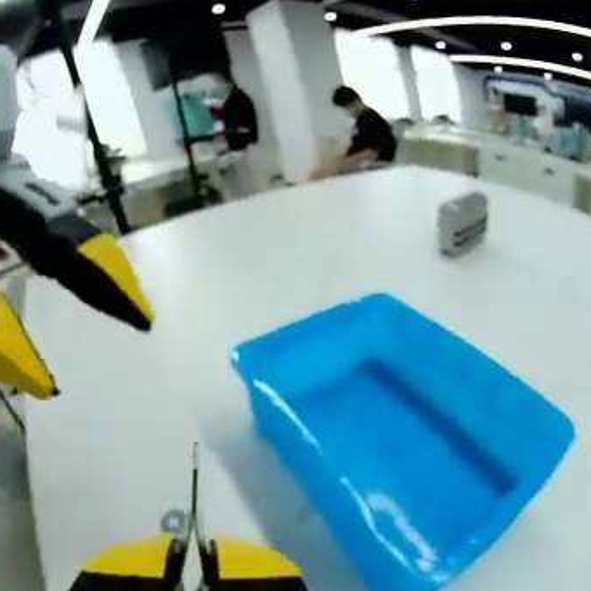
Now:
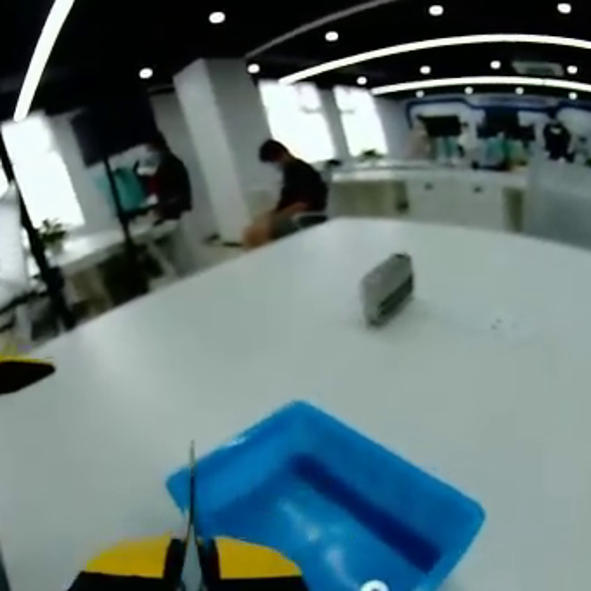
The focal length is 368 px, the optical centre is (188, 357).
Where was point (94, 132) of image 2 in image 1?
[164, 56]
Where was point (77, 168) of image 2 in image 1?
[143, 93]
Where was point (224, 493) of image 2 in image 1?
[290, 381]
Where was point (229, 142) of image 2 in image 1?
[301, 84]
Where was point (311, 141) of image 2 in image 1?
[384, 97]
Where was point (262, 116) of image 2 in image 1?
[336, 65]
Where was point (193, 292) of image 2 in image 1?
[259, 208]
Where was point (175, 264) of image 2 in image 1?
[239, 194]
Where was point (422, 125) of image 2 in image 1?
[498, 99]
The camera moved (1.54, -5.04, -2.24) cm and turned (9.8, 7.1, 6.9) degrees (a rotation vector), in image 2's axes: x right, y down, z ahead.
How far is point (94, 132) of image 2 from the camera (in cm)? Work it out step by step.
In image 1: (164, 56)
Lens distortion: too large to triangulate
Depth ≈ 161.1 cm
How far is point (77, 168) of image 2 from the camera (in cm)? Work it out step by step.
In image 1: (143, 93)
Lens distortion: too large to triangulate
Depth ≈ 371.2 cm
